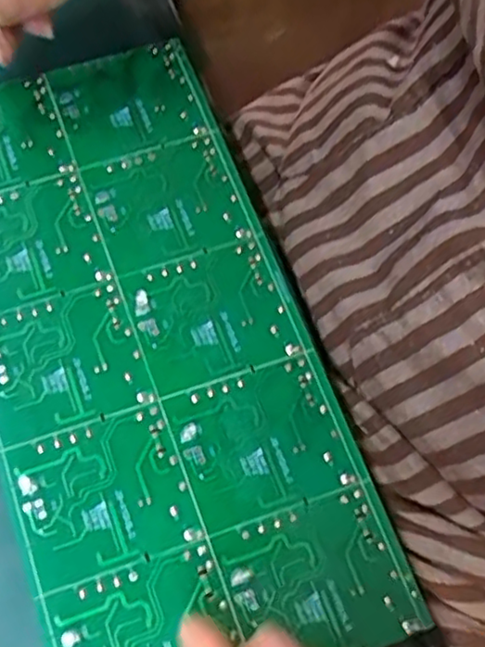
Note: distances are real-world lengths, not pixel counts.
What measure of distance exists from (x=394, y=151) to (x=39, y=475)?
222mm

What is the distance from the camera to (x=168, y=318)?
21.2 centimetres

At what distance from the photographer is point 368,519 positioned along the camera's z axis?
0.192 meters

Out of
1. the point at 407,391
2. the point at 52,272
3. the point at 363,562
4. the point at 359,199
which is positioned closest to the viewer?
the point at 363,562

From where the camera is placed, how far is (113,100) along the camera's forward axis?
245mm

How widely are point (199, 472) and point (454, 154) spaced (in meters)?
0.188

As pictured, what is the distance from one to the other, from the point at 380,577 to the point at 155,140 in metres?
0.168

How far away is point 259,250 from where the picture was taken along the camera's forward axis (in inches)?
8.87

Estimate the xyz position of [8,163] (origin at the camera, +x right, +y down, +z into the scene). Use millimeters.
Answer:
(-84, -57, 228)

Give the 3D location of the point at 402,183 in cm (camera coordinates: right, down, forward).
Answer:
(7.3, -6.3, 31.0)

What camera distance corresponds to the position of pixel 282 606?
17.9 cm

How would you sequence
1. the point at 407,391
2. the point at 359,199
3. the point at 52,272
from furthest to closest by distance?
1. the point at 359,199
2. the point at 407,391
3. the point at 52,272

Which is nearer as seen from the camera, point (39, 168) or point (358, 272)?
point (39, 168)

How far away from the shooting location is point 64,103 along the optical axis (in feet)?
0.790

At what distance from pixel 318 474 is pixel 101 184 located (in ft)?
0.414

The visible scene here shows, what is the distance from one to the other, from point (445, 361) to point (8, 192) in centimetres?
18.7

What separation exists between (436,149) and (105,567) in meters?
0.231

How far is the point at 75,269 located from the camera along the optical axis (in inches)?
8.46

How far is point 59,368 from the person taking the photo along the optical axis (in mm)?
200

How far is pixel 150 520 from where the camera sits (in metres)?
0.184

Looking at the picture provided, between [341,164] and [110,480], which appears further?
[341,164]

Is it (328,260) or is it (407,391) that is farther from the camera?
(328,260)

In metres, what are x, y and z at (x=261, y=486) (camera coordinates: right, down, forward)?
(0.006, 0.050, 0.192)
